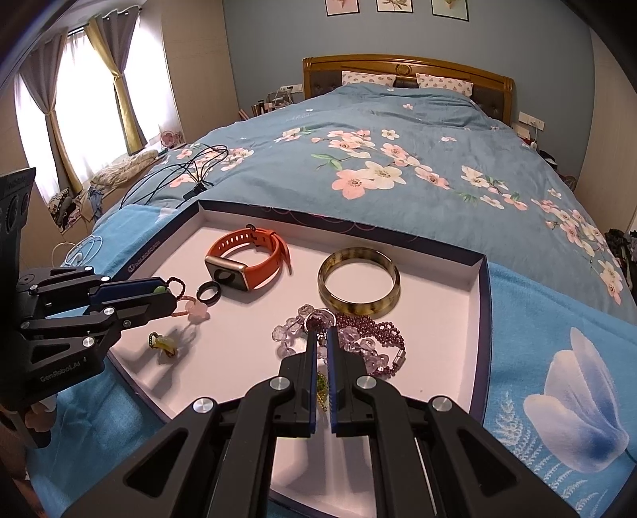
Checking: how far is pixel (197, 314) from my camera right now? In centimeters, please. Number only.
17.5
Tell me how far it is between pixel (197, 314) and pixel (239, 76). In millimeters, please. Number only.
2971
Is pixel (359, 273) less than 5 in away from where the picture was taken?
No
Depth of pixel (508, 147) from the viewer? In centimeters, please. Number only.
74.6
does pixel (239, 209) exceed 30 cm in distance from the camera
No
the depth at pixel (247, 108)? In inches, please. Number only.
88.1
